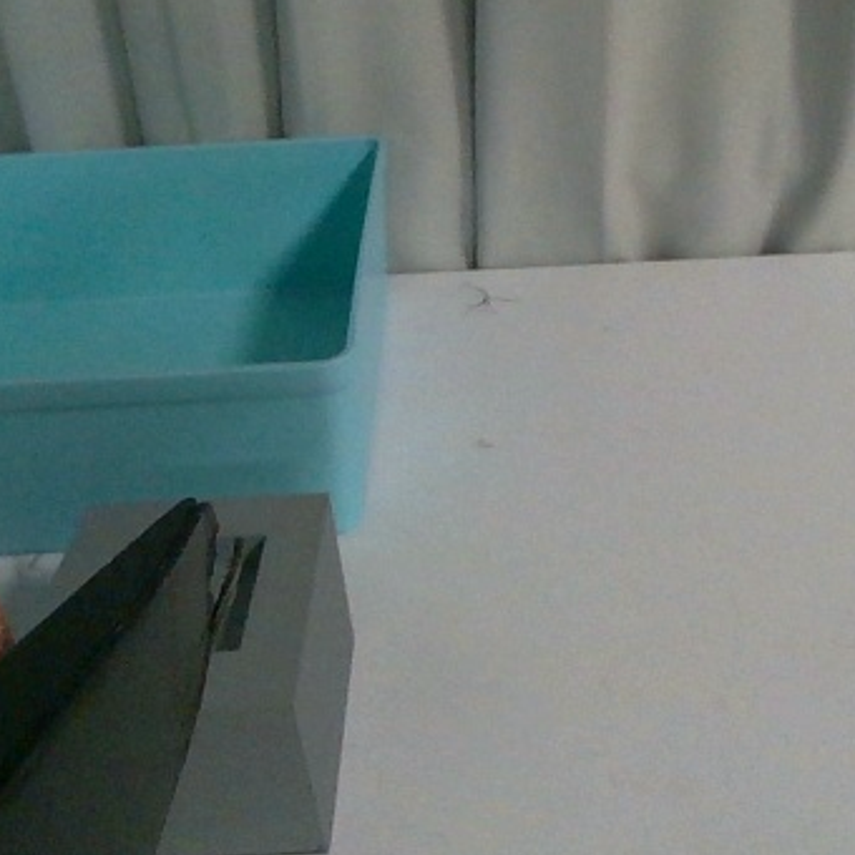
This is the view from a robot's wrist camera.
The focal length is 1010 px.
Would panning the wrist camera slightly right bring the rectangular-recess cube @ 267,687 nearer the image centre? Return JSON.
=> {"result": "no"}
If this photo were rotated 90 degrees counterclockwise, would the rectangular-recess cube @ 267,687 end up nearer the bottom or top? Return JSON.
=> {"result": "bottom"}
